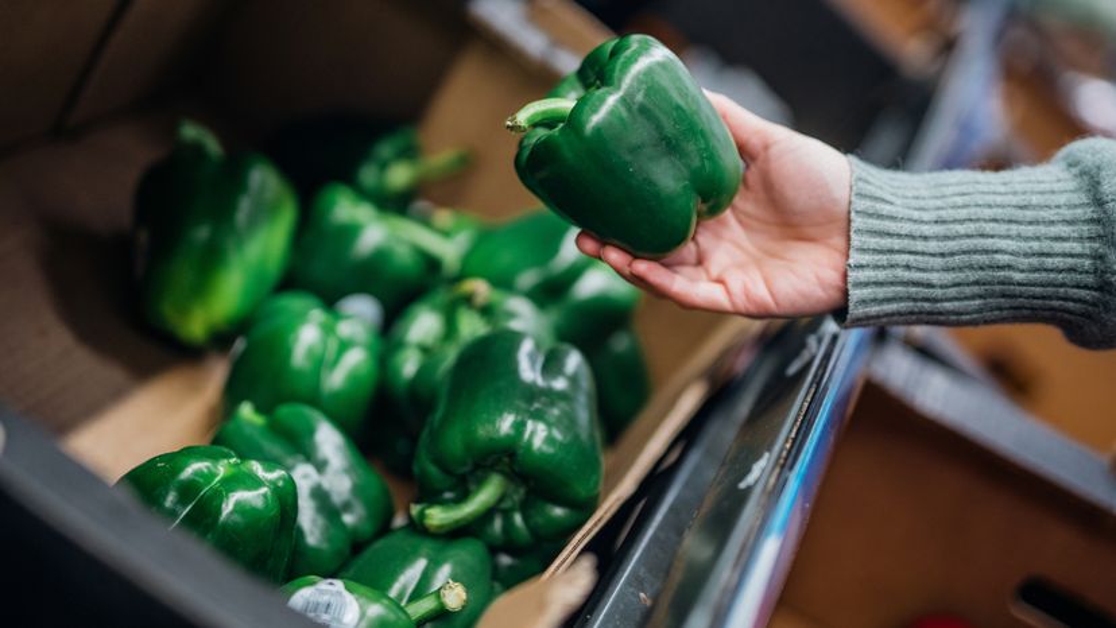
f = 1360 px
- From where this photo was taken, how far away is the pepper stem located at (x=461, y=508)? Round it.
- 58 centimetres
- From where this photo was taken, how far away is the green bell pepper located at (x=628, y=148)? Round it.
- 55 centimetres
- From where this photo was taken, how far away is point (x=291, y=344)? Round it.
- 66 centimetres
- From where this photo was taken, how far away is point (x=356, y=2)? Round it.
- 79 centimetres
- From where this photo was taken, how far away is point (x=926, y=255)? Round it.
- 59 centimetres
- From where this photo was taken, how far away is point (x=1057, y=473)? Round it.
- 65 centimetres
